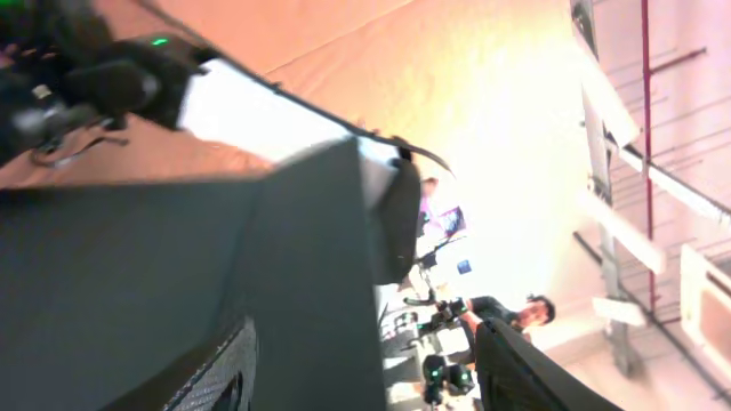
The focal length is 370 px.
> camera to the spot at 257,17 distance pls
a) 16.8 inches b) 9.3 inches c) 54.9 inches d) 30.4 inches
d
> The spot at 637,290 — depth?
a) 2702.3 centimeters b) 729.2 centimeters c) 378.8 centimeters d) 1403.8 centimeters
c
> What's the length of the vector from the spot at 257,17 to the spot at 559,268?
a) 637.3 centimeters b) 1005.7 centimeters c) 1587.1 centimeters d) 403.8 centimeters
d
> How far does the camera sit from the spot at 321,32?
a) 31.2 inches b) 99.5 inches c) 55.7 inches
a
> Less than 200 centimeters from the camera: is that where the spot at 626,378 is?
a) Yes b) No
b
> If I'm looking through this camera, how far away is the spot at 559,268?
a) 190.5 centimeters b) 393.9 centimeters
b
